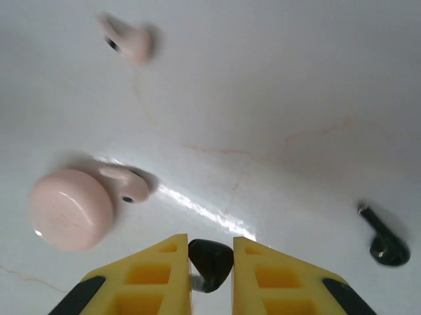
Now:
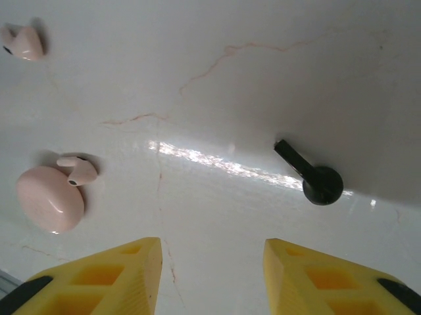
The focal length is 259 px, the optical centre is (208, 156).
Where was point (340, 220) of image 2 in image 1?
[387, 280]
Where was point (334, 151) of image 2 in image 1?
[402, 223]
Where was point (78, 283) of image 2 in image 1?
on the gripper
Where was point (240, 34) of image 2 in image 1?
[361, 113]
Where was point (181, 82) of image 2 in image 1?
[290, 133]
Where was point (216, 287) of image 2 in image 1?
out of view
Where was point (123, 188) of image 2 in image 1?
[173, 214]
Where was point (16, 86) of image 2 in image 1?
[80, 76]
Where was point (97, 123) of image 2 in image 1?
[173, 143]
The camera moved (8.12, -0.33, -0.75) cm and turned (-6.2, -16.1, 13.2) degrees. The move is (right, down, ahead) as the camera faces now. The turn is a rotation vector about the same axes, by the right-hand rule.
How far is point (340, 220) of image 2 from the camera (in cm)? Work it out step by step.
Match in image 1: (387, 280)
Lens distortion: small
Without the rotation = (387, 280) rotated by (6.2, 16.1, -13.2) degrees = (542, 215)
Disparity in x = 542 - 340 = 202 px
Pixels from centre = 542 - 208 = 334 px
Depth = (focal length · move right - pixels from centre · move ahead) / disparity = (259 · 8.12 - 334 · (-0.75)) / 202 = (2103.08 - (-250.5)) / 202 = 2353.58 / 202 = 11.7 cm
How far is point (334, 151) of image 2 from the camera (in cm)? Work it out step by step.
Match in image 1: (402, 223)
Lens distortion: small
Without the rotation = (402, 223) rotated by (6.2, 16.1, -13.2) degrees = (557, 141)
Disparity in x = 557 - 334 = 223 px
Pixels from centre = 557 - 208 = 349 px
Depth = (focal length · move right - pixels from centre · move ahead) / disparity = (259 · 8.12 - 349 · (-0.75)) / 223 = (2103.08 - (-261.75)) / 223 = 2364.83 / 223 = 10.6 cm
